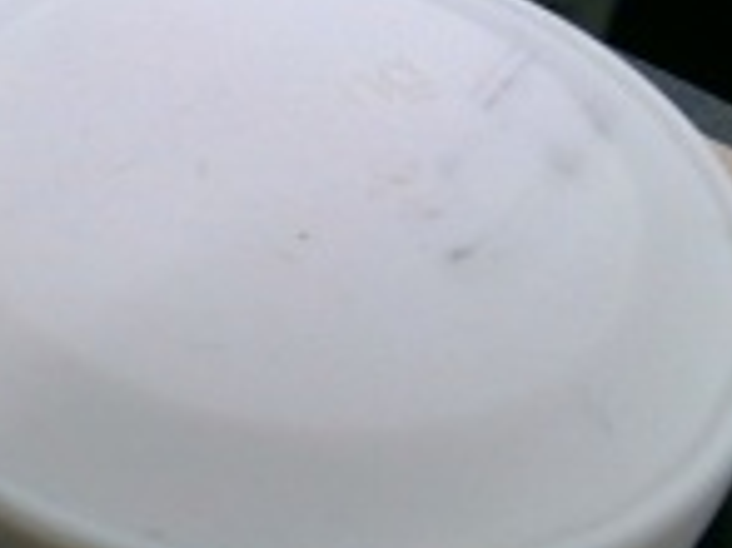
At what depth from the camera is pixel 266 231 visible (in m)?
0.065

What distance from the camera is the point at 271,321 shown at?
0.202 ft

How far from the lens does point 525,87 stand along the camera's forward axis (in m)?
0.080

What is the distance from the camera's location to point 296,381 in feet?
0.194

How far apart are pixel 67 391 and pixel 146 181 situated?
0.016 metres

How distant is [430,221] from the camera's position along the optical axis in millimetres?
69

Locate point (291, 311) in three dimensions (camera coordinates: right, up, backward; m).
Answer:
(-0.004, -0.002, -0.062)

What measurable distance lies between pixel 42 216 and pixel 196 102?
0.047 feet

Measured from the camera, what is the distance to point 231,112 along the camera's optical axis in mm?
71

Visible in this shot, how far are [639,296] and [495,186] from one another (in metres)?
0.011

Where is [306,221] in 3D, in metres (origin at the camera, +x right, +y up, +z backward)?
(-0.004, 0.003, -0.067)

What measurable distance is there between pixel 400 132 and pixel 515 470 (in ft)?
0.082

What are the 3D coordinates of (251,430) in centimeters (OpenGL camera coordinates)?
(-0.6, -0.8, -5.6)

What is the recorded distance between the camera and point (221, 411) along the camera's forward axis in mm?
57

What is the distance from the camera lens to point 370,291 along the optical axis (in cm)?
6.5

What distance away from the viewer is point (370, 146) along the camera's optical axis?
7.2cm

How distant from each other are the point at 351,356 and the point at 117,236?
15 mm
